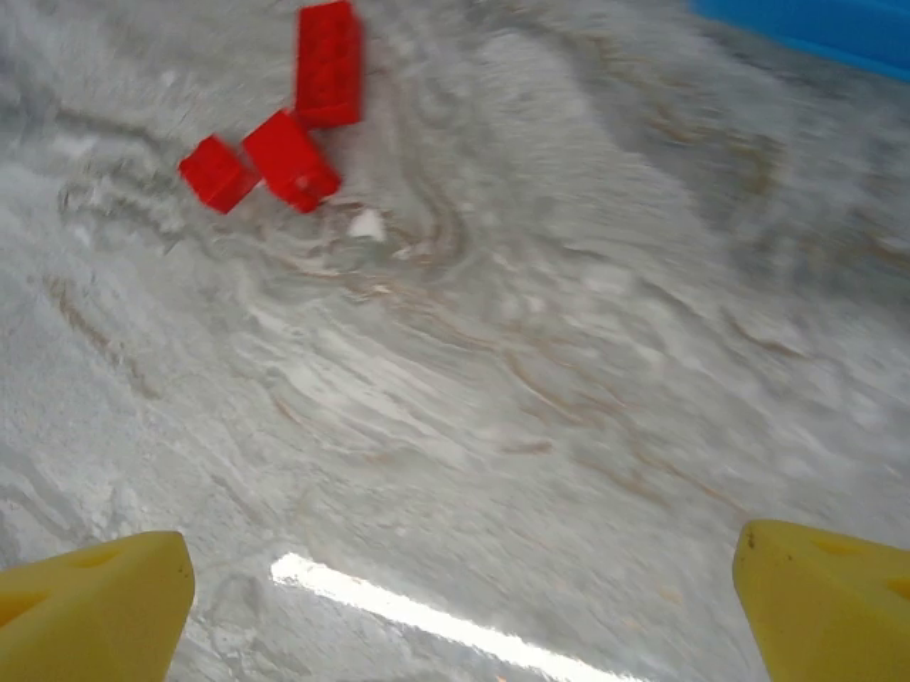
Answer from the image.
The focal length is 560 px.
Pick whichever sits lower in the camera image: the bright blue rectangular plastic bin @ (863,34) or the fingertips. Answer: the fingertips
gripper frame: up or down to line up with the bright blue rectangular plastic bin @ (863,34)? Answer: up
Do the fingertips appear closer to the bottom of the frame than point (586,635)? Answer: nope
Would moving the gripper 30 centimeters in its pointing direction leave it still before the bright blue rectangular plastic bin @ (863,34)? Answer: nope
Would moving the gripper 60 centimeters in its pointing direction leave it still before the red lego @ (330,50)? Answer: nope
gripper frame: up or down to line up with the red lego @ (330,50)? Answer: up
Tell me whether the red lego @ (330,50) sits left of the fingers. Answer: yep
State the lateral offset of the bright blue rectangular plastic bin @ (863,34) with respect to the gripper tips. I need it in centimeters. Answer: right by 16.3 centimeters
